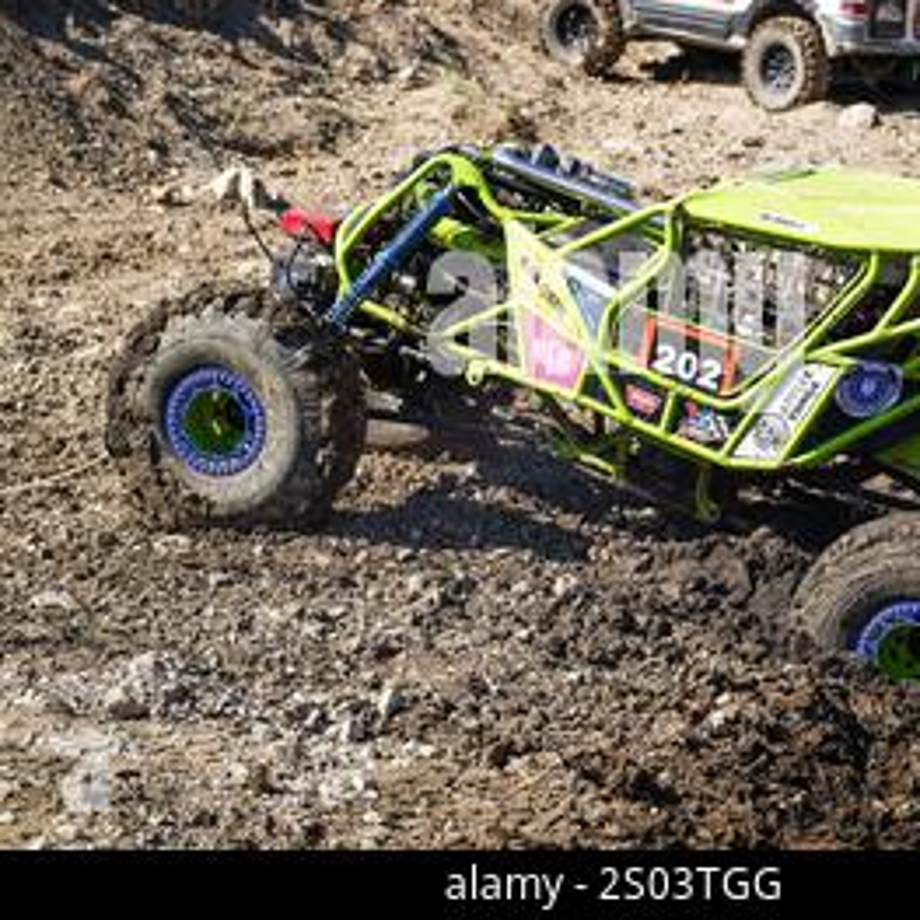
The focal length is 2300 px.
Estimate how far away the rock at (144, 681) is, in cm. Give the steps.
Edges: (104, 690), (188, 690)
Physical span ≈ 28.0 cm
Span in the image = 188 − 104 = 84 px
Depth = focal length × physical span ÷ span in the image = 2300 × 28.0 ÷ 84 = 766.7 cm
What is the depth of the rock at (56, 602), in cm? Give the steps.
Edges: (29, 599), (76, 603)
Physical span ≈ 17.3 cm
Span in the image = √((76 − 29)² + (603 − 599)²) = 47 px
Depth = focal length × physical span ÷ span in the image = 2300 × 17.3 ÷ 47 = 846.6 cm
